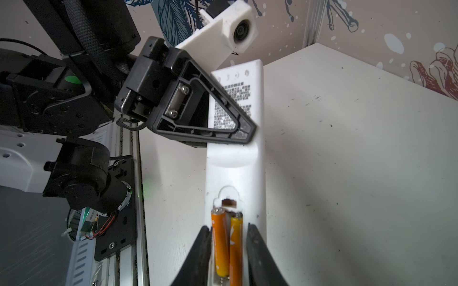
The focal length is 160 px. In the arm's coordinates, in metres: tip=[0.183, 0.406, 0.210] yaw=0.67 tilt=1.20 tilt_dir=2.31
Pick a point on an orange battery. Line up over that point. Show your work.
Orange battery: pixel (218, 212)
Where the gripper would land: (230, 238)
Error right in the image ≈ -0.006 m
Error up in the image ≈ 0.012 m
Image right, in the arm's axes = (cos(yaw), sin(yaw)) = (cos(0.67), sin(0.67)) = (0.784, 0.621)
Image up, in the arm's axes = (-sin(yaw), cos(yaw)) = (-0.621, 0.784)
Move = error right * image right + error up * image up = -0.006 * (0.784, 0.621) + 0.012 * (-0.621, 0.784) = (-0.012, 0.006) m
Target = tip + move = (0.183, 0.406) + (-0.012, 0.006) = (0.171, 0.412) m
Length of the move = sqrt((-0.012)^2 + 0.006^2) = 0.013 m
Already lined up (within 0.02 m)? 0.013 < 0.02, so yes
